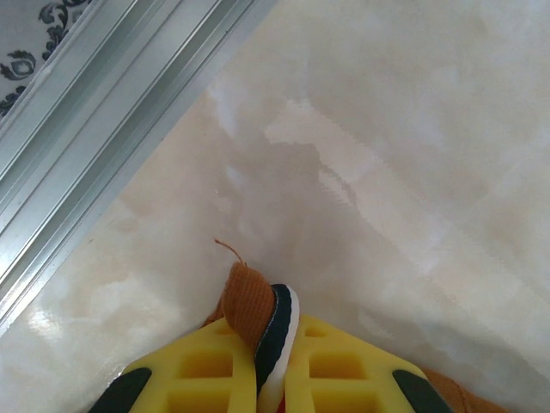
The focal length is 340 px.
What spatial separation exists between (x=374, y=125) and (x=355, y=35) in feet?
0.08

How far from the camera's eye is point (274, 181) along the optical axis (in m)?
0.10

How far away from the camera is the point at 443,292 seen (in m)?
0.10

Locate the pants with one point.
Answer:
(245, 297)

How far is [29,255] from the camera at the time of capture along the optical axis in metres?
0.10

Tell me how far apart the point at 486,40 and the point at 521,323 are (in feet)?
0.28

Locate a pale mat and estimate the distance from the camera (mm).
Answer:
(412, 155), 97 mm

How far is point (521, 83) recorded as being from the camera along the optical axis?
9.5cm

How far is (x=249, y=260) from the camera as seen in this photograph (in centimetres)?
9.9

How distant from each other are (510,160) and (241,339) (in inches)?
3.56

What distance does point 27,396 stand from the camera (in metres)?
0.10

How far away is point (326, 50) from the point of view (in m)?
0.09

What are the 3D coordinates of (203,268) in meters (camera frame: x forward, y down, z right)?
(0.099, 0.017, -0.019)

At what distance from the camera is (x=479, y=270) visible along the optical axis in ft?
0.33

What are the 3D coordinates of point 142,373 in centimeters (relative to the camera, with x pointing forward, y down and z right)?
(6.3, 3.1, -2.4)

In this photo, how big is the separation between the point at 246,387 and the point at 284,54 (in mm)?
83
